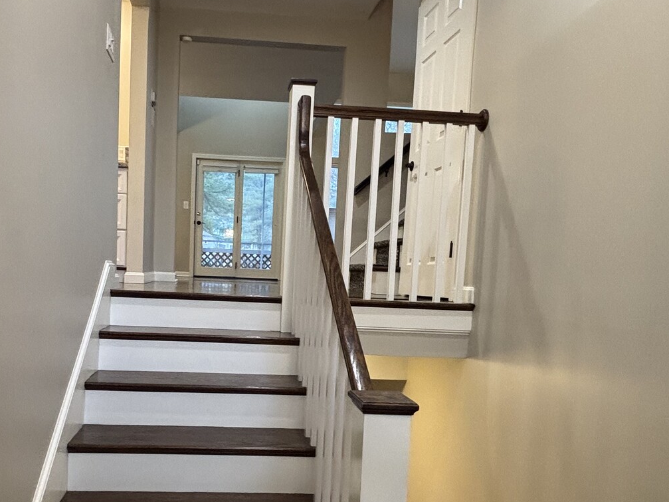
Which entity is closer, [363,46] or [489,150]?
[489,150]

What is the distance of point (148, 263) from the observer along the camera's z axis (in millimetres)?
4364

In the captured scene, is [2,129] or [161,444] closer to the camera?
[2,129]

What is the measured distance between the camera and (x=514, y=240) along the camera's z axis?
8.97 feet

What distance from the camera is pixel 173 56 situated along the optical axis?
512cm

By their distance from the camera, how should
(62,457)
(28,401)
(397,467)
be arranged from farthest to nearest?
(62,457) > (28,401) > (397,467)

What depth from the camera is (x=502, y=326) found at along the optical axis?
2784 millimetres

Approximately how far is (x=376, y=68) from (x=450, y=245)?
2.71 metres

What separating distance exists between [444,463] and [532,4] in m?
2.36

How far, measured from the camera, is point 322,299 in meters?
2.03

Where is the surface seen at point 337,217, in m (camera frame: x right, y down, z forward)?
(-0.01, -0.17, 3.31)

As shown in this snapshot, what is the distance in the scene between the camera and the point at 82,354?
7.13 feet

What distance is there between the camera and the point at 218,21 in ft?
17.0

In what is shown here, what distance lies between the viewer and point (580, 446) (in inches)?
83.3

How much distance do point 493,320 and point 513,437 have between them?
1.79ft

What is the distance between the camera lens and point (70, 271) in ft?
6.71

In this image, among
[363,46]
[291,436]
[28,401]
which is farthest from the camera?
[363,46]

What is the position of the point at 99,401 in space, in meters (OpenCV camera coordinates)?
(-0.94, 0.60, 2.16)

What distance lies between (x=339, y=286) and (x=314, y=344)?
17.5 inches

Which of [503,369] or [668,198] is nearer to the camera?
[668,198]

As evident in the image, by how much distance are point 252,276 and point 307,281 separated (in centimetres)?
746

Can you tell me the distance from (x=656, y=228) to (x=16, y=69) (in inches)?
71.8

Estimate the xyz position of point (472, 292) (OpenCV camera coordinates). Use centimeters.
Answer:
(67, 23, 310)
